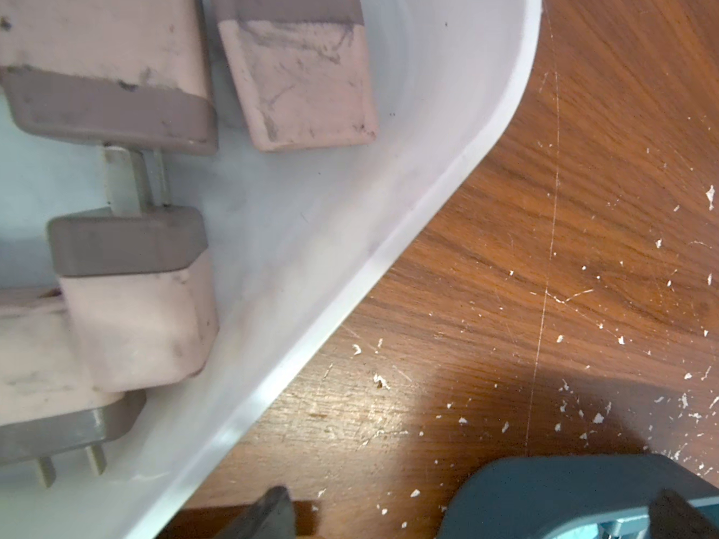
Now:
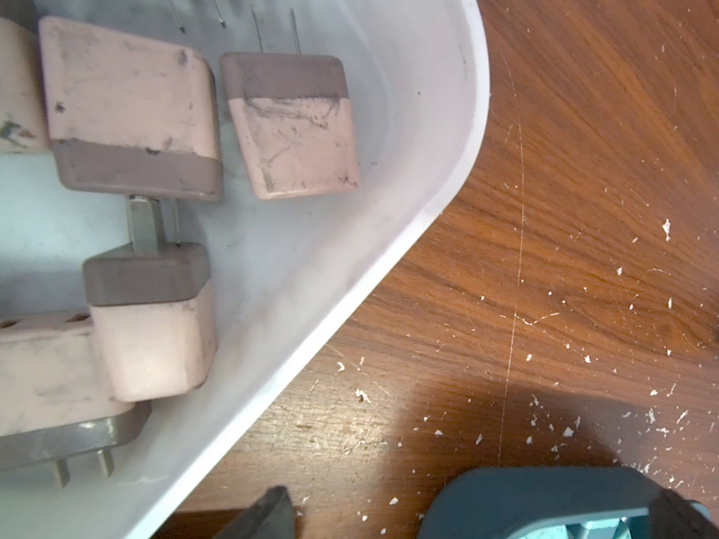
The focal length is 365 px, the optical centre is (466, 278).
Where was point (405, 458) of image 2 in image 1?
[427, 447]
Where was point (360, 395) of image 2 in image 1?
[378, 381]
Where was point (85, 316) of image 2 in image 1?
[59, 291]
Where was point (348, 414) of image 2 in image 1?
[366, 401]
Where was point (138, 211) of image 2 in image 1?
[115, 162]
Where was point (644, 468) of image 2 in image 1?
[674, 455]
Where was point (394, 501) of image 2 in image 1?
[415, 493]
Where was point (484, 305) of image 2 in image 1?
[513, 281]
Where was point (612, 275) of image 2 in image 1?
[650, 248]
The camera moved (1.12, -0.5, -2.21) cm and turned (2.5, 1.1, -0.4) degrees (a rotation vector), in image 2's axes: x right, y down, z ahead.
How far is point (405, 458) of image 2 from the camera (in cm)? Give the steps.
Match in image 1: (427, 447)
Lens distortion: small, but non-square pixels can throw off triangulation
Depth ≈ 22.2 cm
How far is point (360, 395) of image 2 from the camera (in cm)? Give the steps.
Match in image 1: (378, 381)
Lens distortion: small, but non-square pixels can throw off triangulation
Depth ≈ 19.9 cm
